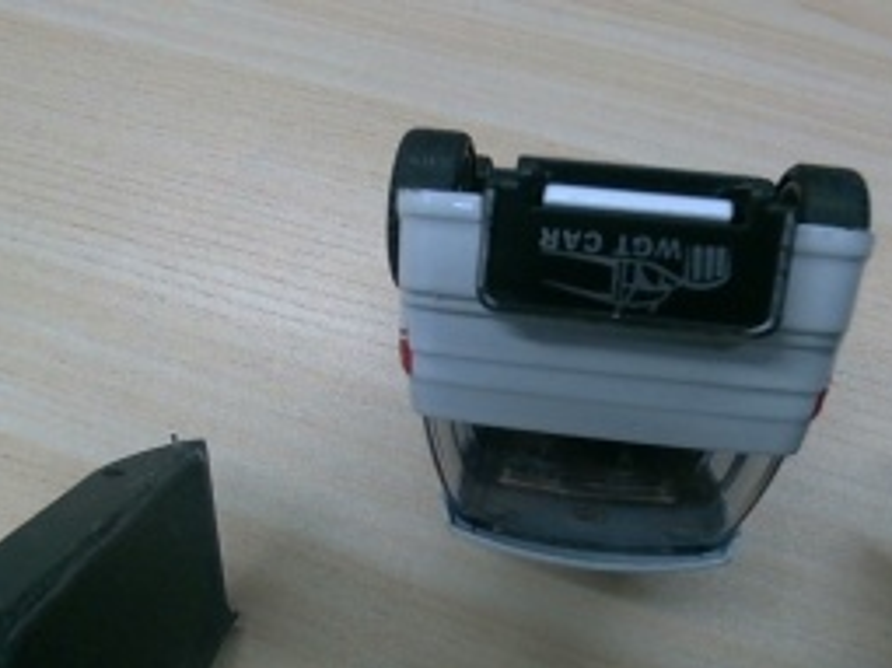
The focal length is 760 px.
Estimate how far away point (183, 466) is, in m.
0.075
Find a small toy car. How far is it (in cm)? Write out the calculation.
Pixel: (624, 351)
Edges: (401, 337), (830, 378)
Size in the image = sqrt((830 - 401)**2 + (378 - 337)**2) = 431 px
Real size ~ 3.2 cm
Depth = focal length * real size / size in the image = 760 * 3.2 / 431 = 5.6 cm
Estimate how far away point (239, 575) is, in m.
0.101
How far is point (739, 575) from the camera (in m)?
0.100
